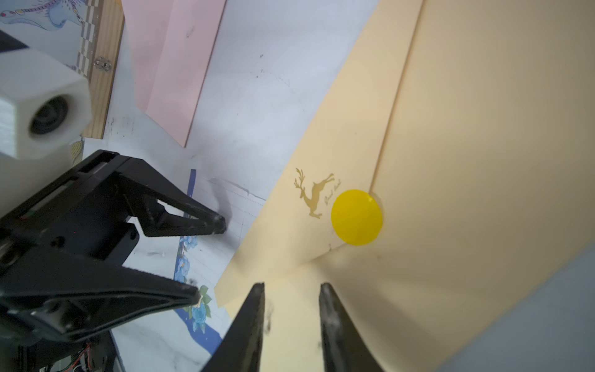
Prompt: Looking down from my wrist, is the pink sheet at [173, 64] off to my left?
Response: Yep.

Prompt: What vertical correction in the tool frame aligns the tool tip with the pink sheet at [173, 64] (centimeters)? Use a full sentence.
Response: The up/down move of the end effector in its own frame that lines it up with the pink sheet at [173, 64] is 9.1 cm up.

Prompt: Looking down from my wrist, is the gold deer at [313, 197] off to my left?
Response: Nope.

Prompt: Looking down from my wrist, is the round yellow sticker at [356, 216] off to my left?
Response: Nope.

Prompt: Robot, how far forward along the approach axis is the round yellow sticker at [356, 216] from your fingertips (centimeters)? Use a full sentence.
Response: Along the tool axis, the round yellow sticker at [356, 216] sits beyond the tool tip by 2.5 cm.

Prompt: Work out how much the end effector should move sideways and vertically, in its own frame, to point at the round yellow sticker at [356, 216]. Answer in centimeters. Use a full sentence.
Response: To center the round yellow sticker at [356, 216] on the tool axis, the gripper moves 3.3 cm right and 2.4 cm up.

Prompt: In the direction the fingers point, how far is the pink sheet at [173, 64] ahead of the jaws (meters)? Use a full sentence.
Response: Measured along the approach axis, the fingertips are short of the pink sheet at [173, 64] by 0.196 m.

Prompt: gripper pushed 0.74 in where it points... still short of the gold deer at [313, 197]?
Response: Yep.

